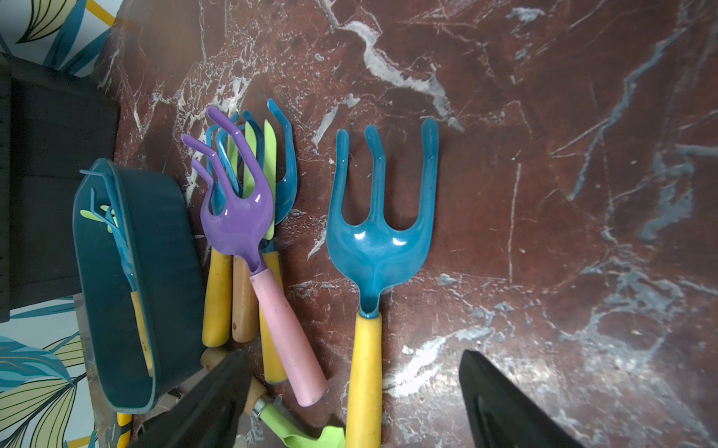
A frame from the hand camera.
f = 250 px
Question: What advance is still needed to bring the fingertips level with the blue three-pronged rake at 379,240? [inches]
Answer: 3 in

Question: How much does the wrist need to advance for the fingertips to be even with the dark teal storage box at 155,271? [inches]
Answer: 5 in

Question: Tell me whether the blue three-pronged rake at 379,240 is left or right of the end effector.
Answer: right

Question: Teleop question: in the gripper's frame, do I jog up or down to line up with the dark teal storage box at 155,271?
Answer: down

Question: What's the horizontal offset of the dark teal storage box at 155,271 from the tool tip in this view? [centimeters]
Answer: left: 19 cm

